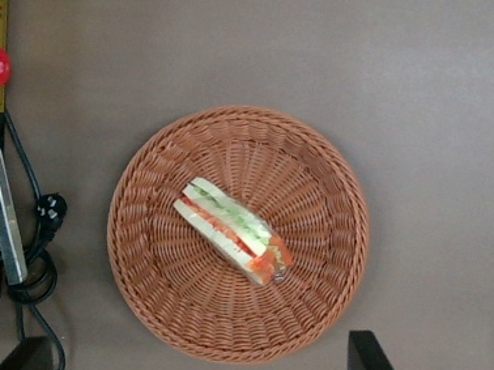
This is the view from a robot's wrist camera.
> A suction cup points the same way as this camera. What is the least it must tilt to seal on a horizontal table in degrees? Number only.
7
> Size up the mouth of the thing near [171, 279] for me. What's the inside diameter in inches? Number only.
10.9
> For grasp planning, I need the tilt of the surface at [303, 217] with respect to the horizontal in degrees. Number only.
1
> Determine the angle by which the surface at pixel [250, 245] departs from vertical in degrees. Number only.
52
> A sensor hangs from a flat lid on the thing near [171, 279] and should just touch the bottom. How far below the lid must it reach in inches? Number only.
1.8
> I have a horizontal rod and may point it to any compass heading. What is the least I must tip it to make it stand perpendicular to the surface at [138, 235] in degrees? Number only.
35
